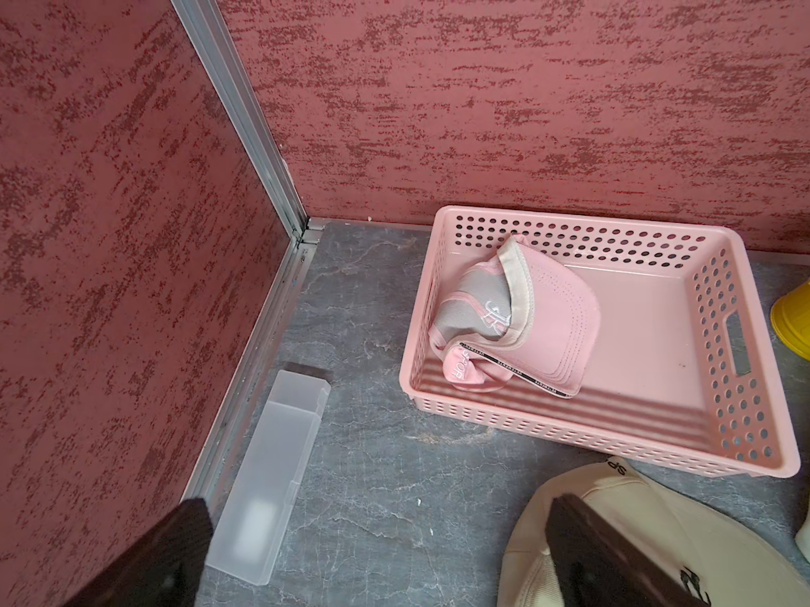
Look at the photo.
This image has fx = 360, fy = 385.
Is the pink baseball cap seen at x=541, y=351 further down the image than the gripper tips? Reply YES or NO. NO
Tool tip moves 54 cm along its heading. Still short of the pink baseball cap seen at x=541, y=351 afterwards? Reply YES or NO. NO
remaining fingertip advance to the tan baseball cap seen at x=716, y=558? 12.6 cm
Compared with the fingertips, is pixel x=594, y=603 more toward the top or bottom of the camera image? Bottom
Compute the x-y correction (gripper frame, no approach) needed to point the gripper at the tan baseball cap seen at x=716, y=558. Right by 30.1 cm, then down by 23.7 cm
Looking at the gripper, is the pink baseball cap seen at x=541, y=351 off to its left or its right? Right
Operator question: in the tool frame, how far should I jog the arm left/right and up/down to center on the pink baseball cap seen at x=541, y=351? Right by 19.5 cm, then down by 14.2 cm
